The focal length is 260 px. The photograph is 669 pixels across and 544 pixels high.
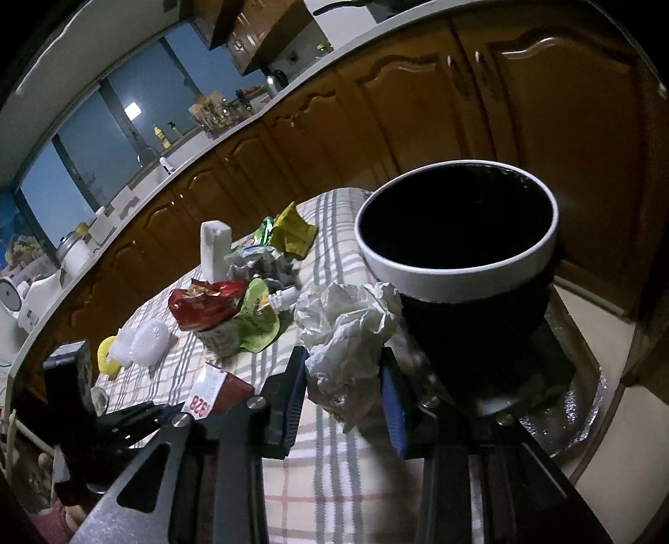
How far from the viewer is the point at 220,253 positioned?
0.28 m

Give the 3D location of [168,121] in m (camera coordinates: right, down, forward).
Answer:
(-1.224, -1.178, 1.263)

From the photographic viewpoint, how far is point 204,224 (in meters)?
0.28

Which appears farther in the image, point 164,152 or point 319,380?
point 164,152

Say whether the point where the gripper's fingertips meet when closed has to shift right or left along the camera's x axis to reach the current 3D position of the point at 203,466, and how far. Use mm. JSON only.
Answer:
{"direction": "left", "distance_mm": 43}

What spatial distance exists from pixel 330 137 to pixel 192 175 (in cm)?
80.3

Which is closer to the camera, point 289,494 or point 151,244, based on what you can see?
point 289,494

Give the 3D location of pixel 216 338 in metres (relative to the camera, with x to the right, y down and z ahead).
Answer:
(-0.118, 0.051, 0.226)

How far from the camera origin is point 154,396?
25.1 cm

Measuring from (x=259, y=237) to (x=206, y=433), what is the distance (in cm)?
30.1

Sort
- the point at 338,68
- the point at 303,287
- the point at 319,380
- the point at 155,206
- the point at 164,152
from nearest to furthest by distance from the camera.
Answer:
1. the point at 319,380
2. the point at 303,287
3. the point at 338,68
4. the point at 155,206
5. the point at 164,152

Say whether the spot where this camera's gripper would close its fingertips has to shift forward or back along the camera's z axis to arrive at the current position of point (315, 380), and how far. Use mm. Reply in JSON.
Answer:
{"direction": "back", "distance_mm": 26}

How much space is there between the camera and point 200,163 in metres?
1.15

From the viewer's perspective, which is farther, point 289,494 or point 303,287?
point 303,287

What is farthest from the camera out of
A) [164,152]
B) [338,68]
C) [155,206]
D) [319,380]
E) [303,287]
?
[164,152]

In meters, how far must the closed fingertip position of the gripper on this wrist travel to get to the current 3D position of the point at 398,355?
0.05

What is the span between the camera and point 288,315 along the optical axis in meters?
0.23

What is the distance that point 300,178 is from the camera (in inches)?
57.51

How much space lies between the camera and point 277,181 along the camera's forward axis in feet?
4.66

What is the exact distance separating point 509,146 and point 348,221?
0.43 m

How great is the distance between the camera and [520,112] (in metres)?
0.32

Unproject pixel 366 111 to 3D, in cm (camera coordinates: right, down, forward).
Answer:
(8.3, -52.7, 64.9)

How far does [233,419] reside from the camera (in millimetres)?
67

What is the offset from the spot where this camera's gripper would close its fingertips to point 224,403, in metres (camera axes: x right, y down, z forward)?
(-0.075, 0.040, 0.013)

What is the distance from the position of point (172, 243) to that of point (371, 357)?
4.901 ft

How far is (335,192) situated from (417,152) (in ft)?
1.35
